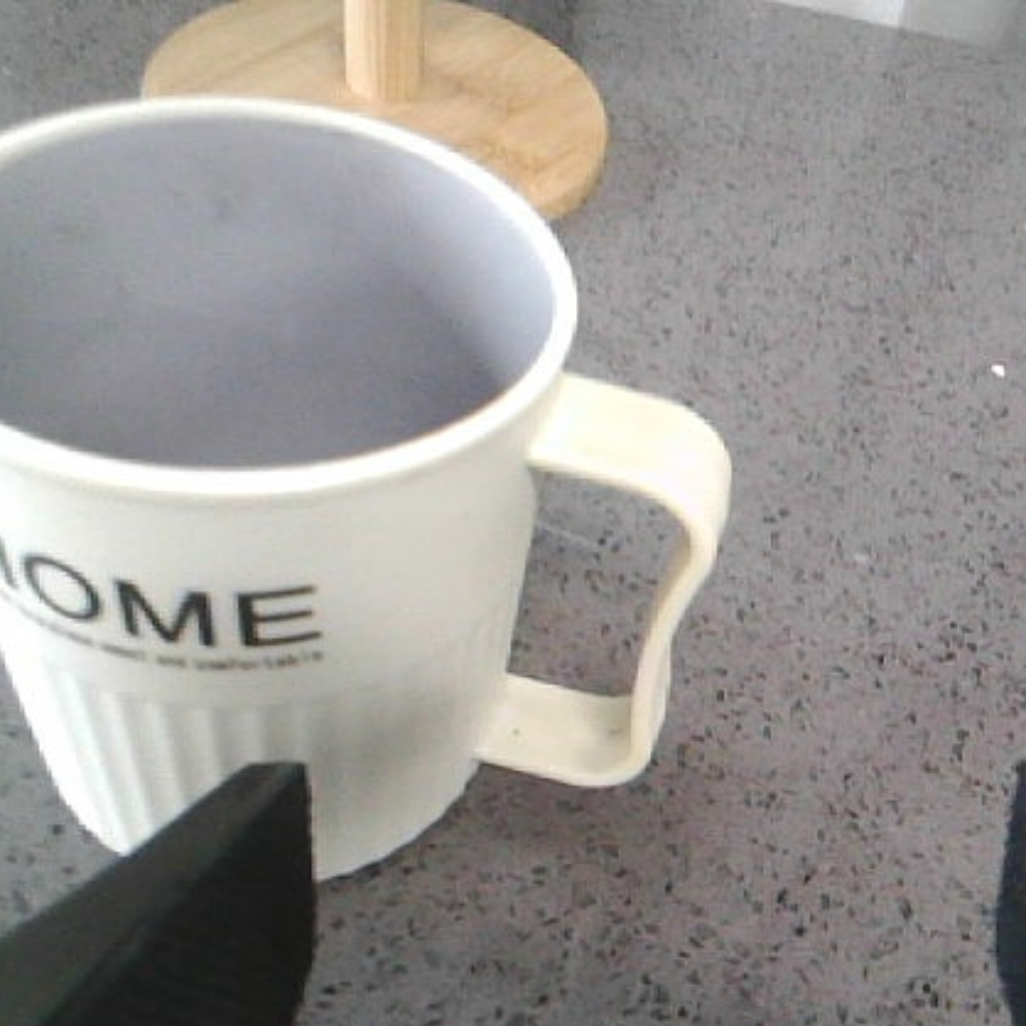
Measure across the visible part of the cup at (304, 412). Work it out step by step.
Physical span ≈ 11.5 cm
Opposite edges: (177, 101), (461, 792)
Span in the image = √((461 - 177)² + (792 - 101)²) = 747 px
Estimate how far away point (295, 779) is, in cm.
10.9
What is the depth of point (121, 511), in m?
0.127
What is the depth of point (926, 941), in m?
0.210
